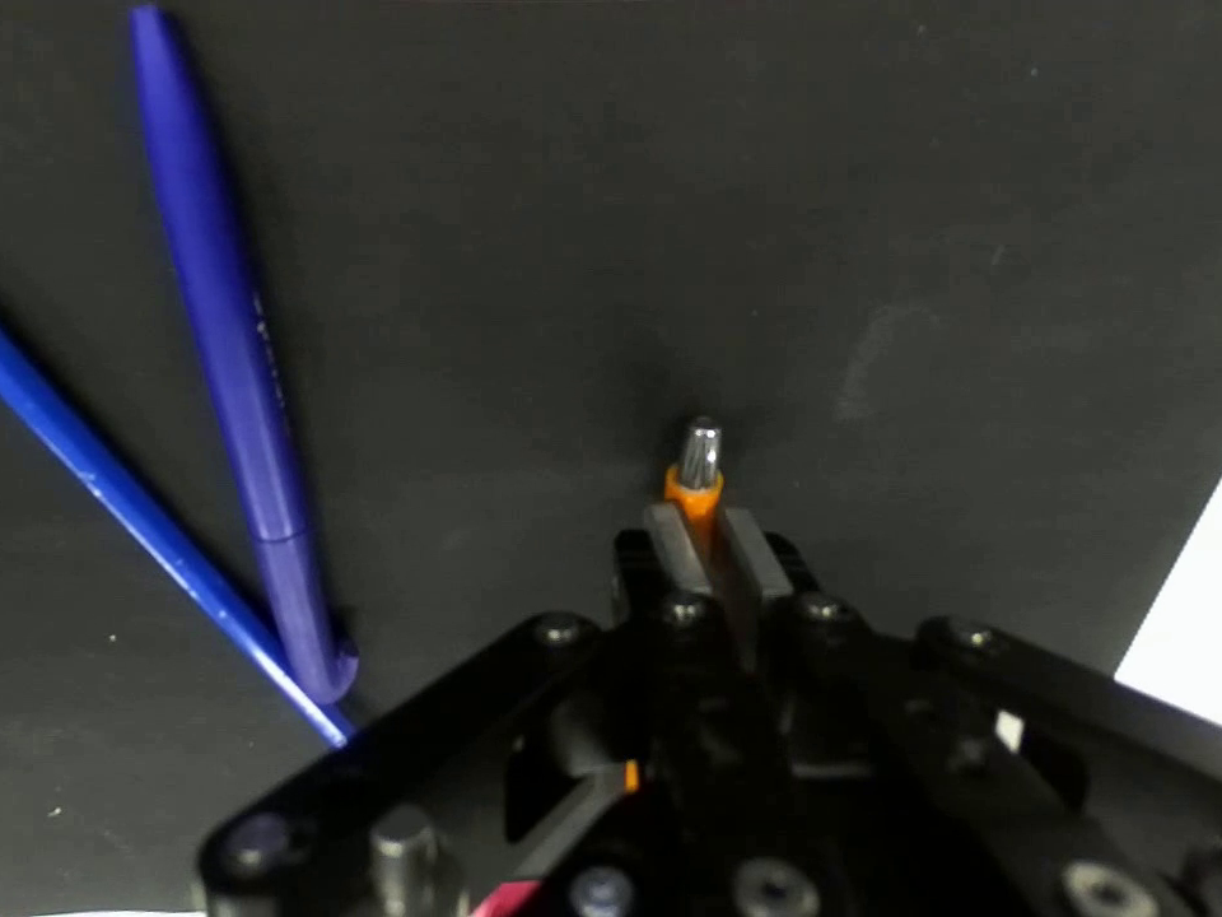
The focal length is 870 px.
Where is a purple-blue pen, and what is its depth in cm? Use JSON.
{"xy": [189, 163], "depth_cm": 12.2}
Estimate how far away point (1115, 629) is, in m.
0.214
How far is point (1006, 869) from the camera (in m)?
0.071
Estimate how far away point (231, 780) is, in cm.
23.5
